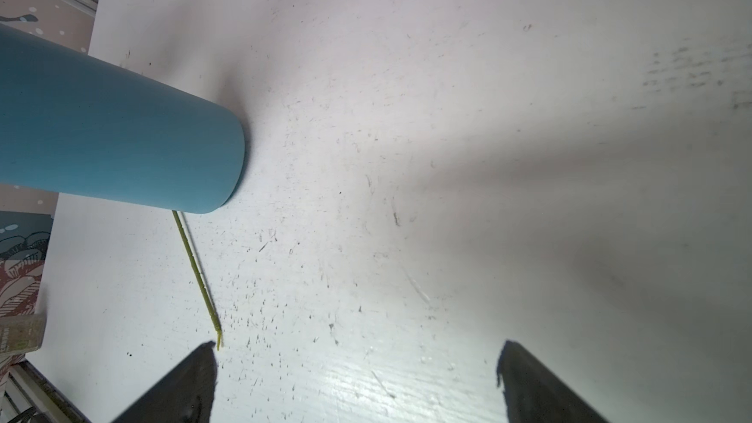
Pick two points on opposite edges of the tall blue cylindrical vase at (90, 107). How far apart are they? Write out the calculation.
True size ≈ 8.4 cm
Opposite edges: (76, 193), (99, 60)
Apparent size = √((99 − 76)² + (193 − 60)²) = 135 px
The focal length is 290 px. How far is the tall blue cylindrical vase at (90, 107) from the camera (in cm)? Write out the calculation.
Distance from the camera = focal length × true size / apparent size = 290 × 8.4 / 135 = 18.0 cm
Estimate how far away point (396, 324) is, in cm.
17.1
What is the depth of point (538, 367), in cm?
8.0
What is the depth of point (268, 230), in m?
0.24
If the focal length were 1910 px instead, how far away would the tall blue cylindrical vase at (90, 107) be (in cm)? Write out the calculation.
Distance from the camera = focal length × true size / apparent size = 1910 × 8.4 / 135 = 118.8 cm
